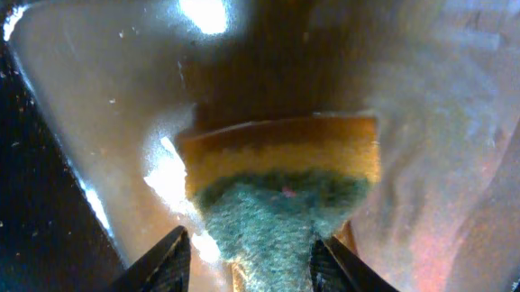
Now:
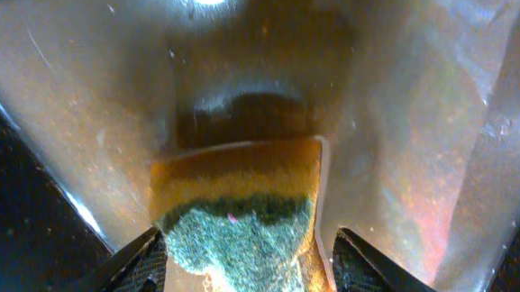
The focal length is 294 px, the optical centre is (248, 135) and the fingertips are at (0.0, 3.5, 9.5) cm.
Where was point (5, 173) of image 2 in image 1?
[35, 172]
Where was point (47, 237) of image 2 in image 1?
[67, 240]
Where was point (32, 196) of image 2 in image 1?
[57, 196]
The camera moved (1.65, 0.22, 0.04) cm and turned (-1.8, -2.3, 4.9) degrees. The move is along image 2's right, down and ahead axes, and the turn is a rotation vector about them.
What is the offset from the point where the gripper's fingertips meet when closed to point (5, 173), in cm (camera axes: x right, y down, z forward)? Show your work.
Match in image 1: (35, 172)
Lens distortion: small
With the camera's turn undone = (35, 172) rotated by (1.8, 2.3, -4.9) degrees = (57, 179)
Disparity in x = 57 − 5 = 52 px
Pixels from centre = 57 − 248 = -191 px
Depth = (focal length × move right − pixels from centre × move ahead) / disparity = (294 × 1.65 − (-191) × 0.04) / 52 = (485.1 − (-7.64)) / 52 = 492.74 / 52 = 9.5 cm
Right of the camera ≈ -8.0 cm
Down from the camera ≈ 1.2 cm
From the fingertips = (right, down, depth) − fingertips = (-8.0, 1.2, 9.5) − (0.0, 3.5, 9.5) = (-8.0, -2.3, 0.0) cm
Between the fingers? no
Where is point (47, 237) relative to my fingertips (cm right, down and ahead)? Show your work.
Match in image 1: (67, 240)
Lens distortion: small
With the camera's turn undone = (67, 240) rotated by (1.8, 2.3, -4.9) degrees = (94, 241)
Disparity in x = 94 − 47 = 47 px
Pixels from centre = 94 − 248 = -154 px
Depth = (focal length × move right − pixels from centre × move ahead) / disparity = (294 × 1.65 − (-154) × 0.04) / 47 = (485.1 − (-6.16)) / 47 = 491.26 / 47 = 10.5 cm
Right of the camera = (x − centre x) × depth / focal length = (47 − 248) × 10.5 / 294 = -7.2 cm
Down from the camera = (y − centre y) × depth / focal length = (237 − 135) × 10.5 / 294 = 3.6 cm
From the fingertips = (right, down, depth) − fingertips = (-7.2, 3.6, 10.5) − (0.0, 3.5, 9.5) = (-7.2, 0.1, 1.0) cm
Between the fingers? no
